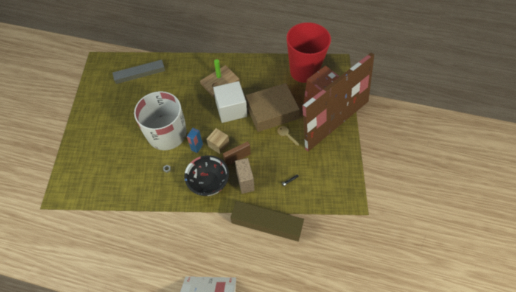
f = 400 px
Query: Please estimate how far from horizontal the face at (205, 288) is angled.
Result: 45 degrees.
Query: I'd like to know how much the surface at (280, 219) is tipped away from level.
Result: 0 degrees.
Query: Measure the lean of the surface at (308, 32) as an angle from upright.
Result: 8 degrees.
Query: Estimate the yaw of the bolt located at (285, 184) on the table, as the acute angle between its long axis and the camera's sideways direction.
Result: 33 degrees.
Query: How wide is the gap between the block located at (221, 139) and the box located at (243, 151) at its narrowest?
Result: 22 millimeters.
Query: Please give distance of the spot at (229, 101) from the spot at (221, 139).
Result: 77 millimeters.
